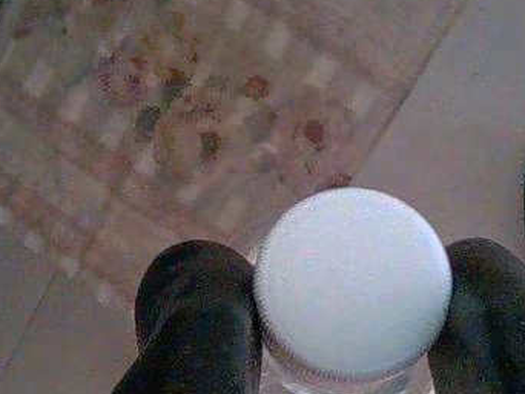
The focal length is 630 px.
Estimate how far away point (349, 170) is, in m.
0.641
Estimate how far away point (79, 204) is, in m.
0.700
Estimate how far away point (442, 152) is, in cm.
62.2
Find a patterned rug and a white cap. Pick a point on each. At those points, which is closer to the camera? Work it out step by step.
Patterned rug: at (224, 36), depth: about 63.5 cm
White cap: at (353, 273), depth: about 8.6 cm
Depths: 8.6 < 63.5
Answer: white cap
